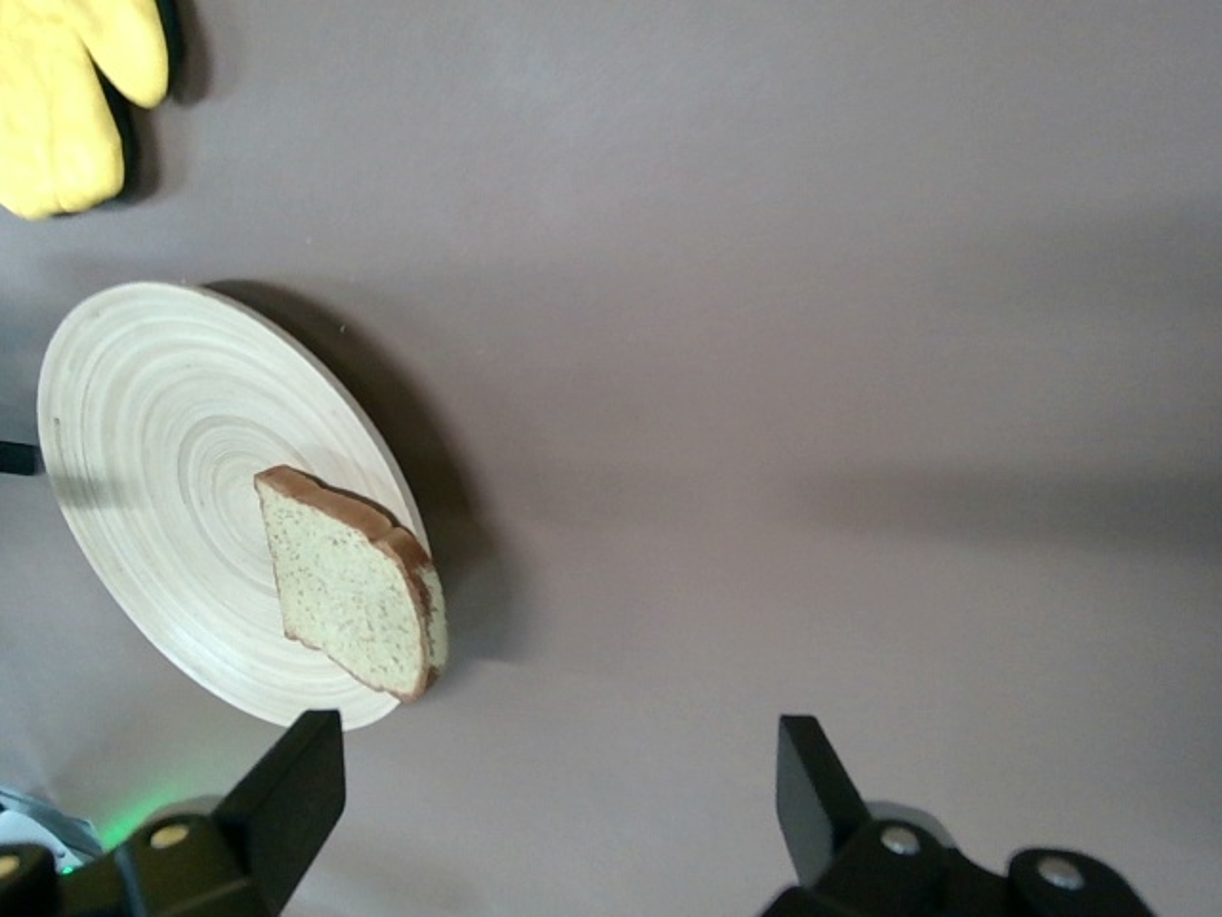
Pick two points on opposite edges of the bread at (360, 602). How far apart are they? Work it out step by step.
Actual size ≈ 12.1 cm
Opposite edges: (337, 487), (379, 691)
Size in the image = √((379 - 337)² + (691 - 487)²) = 208 px
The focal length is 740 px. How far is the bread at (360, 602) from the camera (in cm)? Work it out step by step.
Depth = focal length × actual size / size in the image = 740 × 12.1 / 208 = 43.0 cm
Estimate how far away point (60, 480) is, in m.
0.49
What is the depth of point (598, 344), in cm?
35.2
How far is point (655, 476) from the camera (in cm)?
36.8
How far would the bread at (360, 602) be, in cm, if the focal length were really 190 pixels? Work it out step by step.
Depth = focal length × actual size / size in the image = 190 × 12.1 / 208 = 11.1 cm
